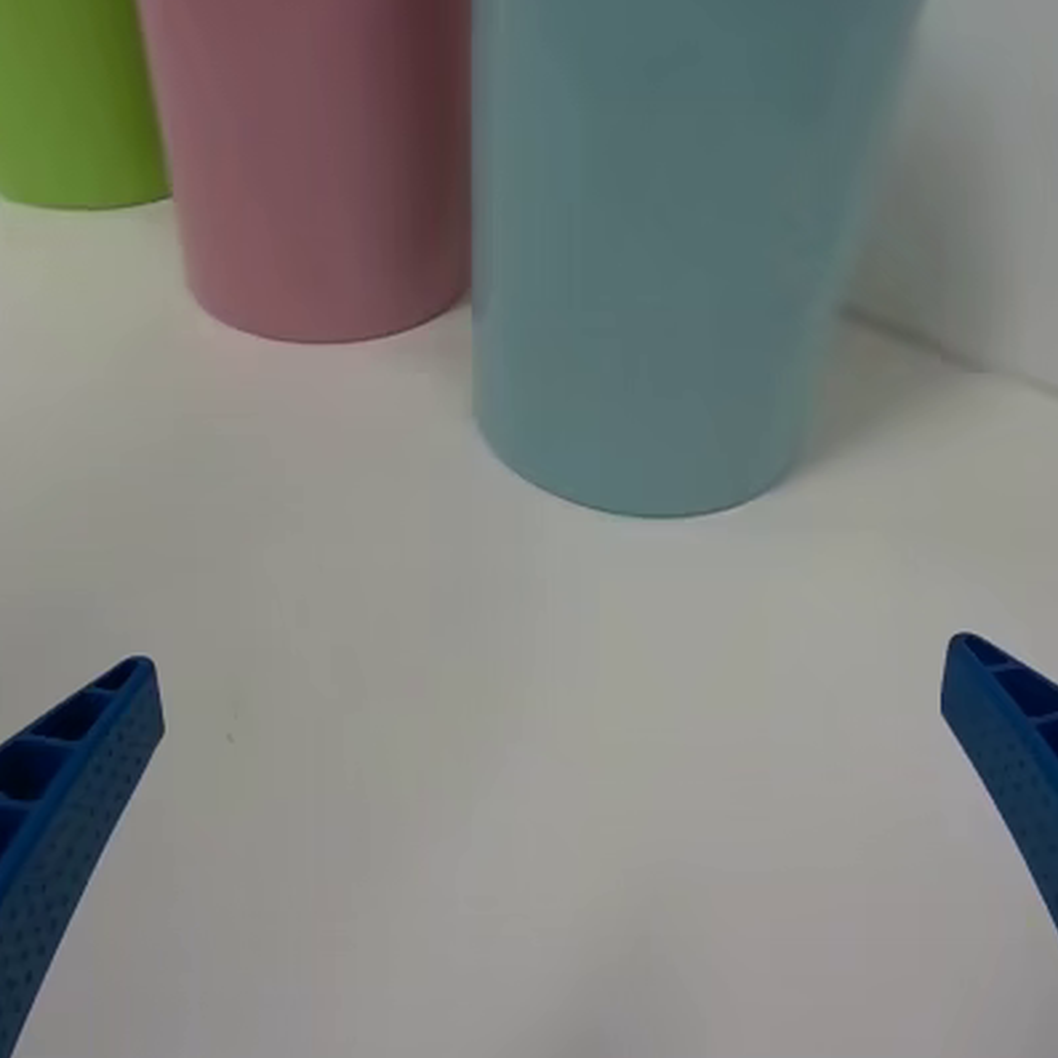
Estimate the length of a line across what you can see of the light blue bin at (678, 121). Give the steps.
True span ≈ 13.7 cm
Edges: (475, 181), (867, 181)
Apparent span = 867 - 475 = 392 px
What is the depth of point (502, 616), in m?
0.37
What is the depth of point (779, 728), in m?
0.34
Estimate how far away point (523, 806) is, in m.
0.32
